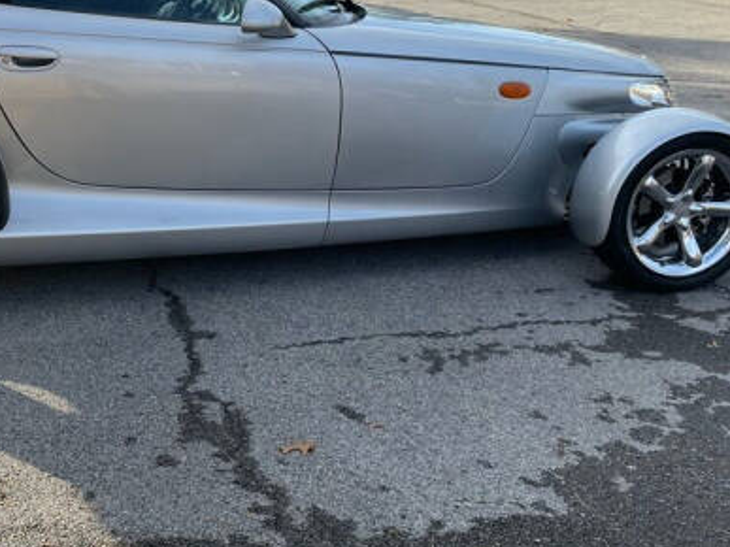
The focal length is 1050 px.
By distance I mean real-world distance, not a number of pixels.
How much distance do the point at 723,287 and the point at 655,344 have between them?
30.2 inches

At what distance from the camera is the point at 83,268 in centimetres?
436

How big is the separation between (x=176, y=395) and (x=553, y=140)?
2.02m

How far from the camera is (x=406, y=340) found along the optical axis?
3.92 m

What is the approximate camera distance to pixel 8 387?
11.0 feet

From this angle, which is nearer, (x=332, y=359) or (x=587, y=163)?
(x=332, y=359)

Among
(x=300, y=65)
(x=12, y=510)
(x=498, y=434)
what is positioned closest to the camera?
(x=12, y=510)

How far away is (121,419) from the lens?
10.6 feet

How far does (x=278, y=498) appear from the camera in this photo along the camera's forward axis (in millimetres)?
2887

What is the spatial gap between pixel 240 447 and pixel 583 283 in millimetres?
2010

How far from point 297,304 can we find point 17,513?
5.44ft

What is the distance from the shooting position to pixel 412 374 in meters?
3.66

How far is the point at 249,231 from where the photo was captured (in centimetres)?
404

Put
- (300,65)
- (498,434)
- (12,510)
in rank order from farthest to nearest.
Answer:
(300,65)
(498,434)
(12,510)

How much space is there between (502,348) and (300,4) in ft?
5.19

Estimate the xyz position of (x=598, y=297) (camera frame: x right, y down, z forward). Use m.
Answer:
(0.95, 0.09, 4.45)

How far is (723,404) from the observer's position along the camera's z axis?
11.8ft

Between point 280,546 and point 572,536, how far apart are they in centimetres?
76

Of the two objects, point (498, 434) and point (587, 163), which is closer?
point (498, 434)

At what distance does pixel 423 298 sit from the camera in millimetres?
4323

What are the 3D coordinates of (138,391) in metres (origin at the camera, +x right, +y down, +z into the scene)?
(-0.74, 0.38, 3.40)

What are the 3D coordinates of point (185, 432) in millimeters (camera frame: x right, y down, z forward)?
(-546, 483, 3182)

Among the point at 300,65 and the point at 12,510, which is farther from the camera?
the point at 300,65
